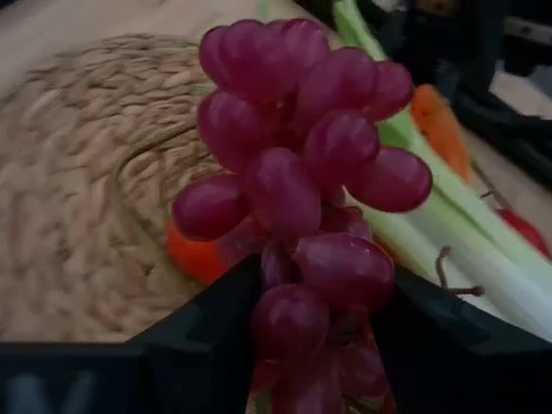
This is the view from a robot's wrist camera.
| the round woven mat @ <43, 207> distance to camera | 28.5 centimetres |
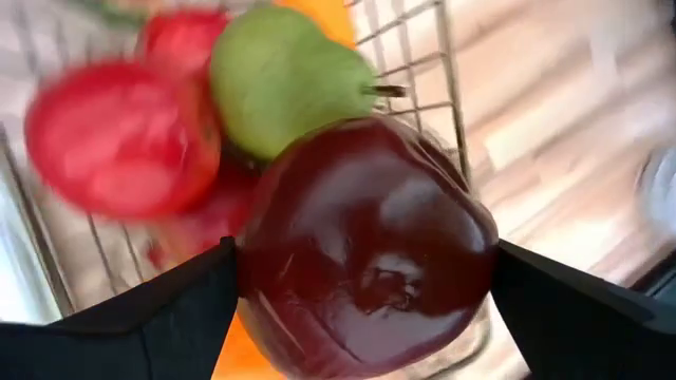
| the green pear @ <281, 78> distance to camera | 16.0 centimetres |
